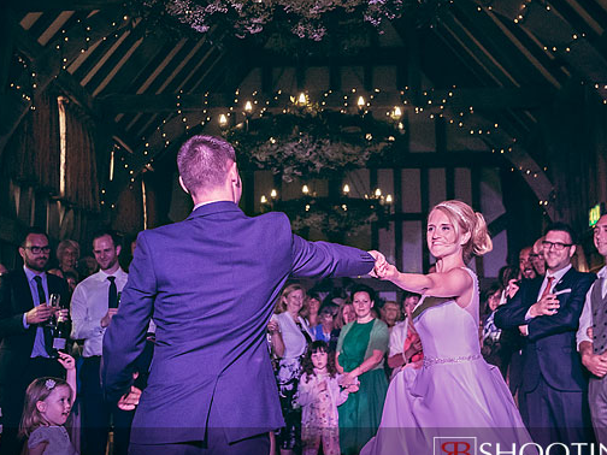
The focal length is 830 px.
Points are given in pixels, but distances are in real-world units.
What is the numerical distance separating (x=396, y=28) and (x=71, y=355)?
1298 cm

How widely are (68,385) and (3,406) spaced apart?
0.98 m

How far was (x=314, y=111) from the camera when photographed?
29.5 feet

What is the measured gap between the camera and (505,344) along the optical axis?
249 inches

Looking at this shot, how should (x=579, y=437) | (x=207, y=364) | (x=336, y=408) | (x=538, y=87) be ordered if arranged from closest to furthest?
(x=207, y=364) → (x=579, y=437) → (x=336, y=408) → (x=538, y=87)

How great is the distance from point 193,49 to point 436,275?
1172cm

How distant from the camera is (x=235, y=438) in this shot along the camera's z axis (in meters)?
2.15

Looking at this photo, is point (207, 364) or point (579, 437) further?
point (579, 437)

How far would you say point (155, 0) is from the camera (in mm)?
6592

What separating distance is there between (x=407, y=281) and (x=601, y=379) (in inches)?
76.9

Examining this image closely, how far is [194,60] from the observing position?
14606 millimetres

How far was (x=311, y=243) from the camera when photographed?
2.41 meters

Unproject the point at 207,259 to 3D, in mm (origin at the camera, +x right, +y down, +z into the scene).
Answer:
(-257, 86, 2235)

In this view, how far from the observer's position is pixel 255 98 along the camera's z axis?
11.7m

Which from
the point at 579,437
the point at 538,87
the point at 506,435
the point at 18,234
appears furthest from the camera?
the point at 538,87

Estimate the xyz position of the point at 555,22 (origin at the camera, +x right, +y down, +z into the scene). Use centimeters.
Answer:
(253, -206, 825)

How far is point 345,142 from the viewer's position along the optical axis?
9386 mm

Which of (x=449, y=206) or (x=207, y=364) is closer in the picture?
(x=207, y=364)

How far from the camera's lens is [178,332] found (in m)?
2.20

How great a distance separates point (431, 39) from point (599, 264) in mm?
7054

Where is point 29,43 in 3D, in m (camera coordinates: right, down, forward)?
(-3.34, -2.24, 10.12)

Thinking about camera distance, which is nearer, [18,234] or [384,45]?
[18,234]

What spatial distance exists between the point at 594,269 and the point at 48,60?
7394 mm
